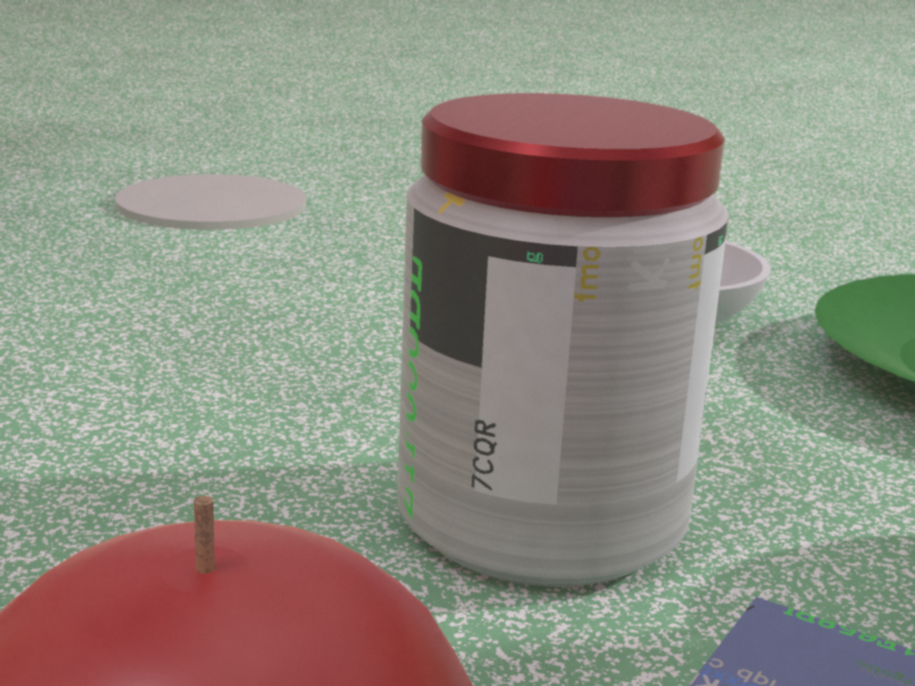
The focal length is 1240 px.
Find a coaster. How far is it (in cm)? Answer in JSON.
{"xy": [210, 202], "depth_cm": 60.3}
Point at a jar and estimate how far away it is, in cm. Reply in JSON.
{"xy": [558, 332], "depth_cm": 27.1}
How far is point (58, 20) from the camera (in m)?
1.240
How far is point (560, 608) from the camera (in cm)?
29.2
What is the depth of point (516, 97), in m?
0.315
